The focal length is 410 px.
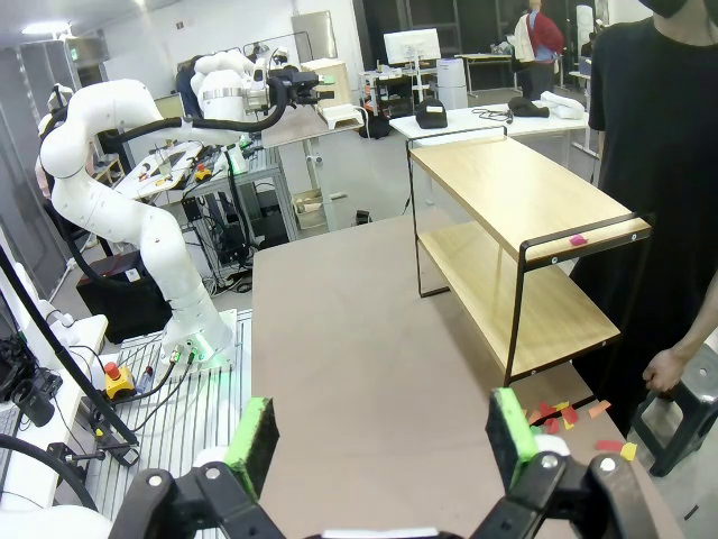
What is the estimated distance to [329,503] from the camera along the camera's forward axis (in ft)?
1.84

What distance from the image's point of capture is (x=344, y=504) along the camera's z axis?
55.3cm

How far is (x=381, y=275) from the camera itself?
985 millimetres

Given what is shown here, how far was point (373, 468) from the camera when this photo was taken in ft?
1.95

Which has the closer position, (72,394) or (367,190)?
(72,394)

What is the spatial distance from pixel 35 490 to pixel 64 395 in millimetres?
331

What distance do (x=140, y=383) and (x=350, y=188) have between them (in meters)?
2.77

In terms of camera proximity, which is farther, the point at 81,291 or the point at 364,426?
the point at 81,291

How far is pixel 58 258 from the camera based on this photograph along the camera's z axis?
3398 millimetres

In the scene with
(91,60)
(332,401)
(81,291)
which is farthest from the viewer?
(91,60)

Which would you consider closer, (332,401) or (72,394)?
(332,401)

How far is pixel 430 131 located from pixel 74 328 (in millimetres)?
1724

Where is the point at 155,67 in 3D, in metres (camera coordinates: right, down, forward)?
(-2.352, -2.618, 4.190)

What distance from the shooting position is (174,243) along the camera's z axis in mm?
859

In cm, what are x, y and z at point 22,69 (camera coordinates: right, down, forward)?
(-329.7, -215.6, 277.3)

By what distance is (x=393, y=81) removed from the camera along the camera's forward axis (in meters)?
4.23

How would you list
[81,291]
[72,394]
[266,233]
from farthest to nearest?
[266,233] → [81,291] → [72,394]

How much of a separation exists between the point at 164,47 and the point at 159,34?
7.66 inches

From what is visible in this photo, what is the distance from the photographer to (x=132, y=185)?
248.2 centimetres

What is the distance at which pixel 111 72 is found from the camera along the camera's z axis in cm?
405.4

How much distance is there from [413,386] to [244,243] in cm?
230.1

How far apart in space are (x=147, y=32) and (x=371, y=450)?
5281mm

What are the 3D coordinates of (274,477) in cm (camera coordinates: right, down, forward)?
(-11.9, 32.5, 61.7)
